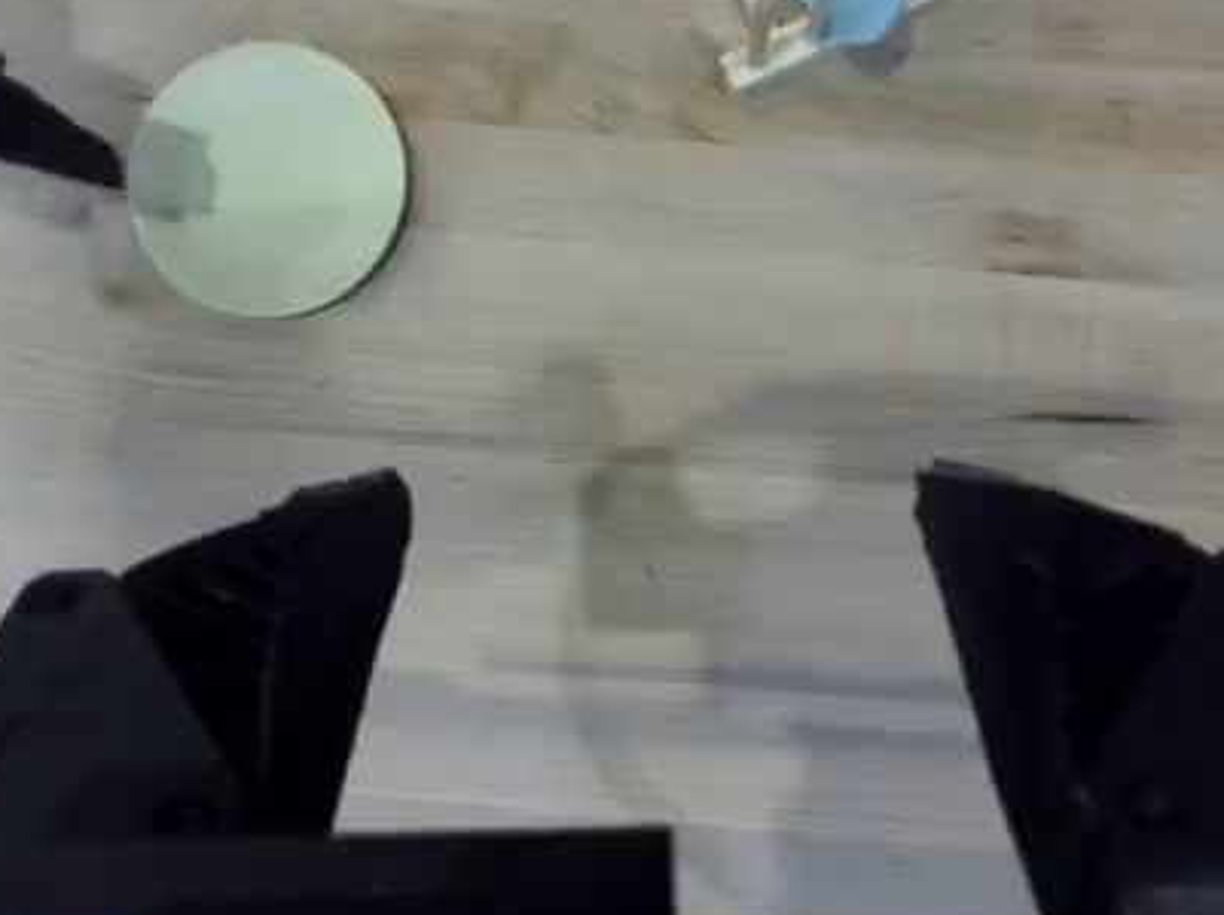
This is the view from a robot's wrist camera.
the wooden dish rack at pixel (761, 62) distance to camera (centimetres): 45.2
the pale cream-yellow plate at pixel (270, 178) aperture needed (centimetres): 11.6
depth at the pale cream-yellow plate at pixel (270, 178) (centimetres): 46.7
